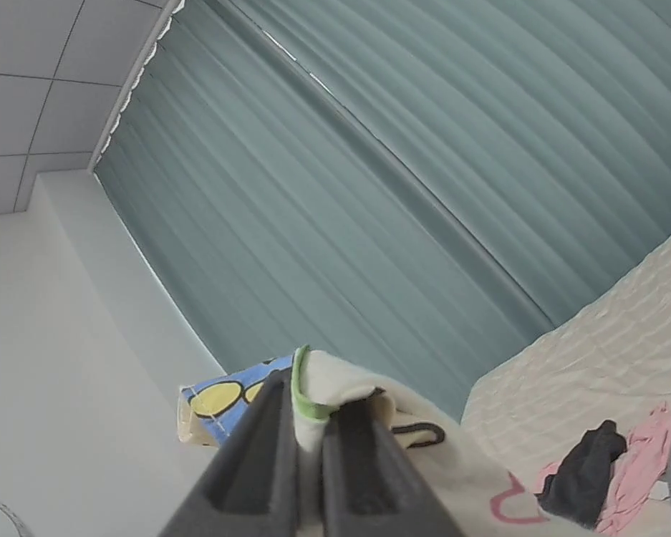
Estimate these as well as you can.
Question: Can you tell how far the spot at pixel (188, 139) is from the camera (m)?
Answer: 1.96

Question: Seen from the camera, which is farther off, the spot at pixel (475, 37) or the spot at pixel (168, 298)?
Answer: spot at pixel (168, 298)

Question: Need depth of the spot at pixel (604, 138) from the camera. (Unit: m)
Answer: 1.19

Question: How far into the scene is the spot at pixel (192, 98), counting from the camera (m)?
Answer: 1.87

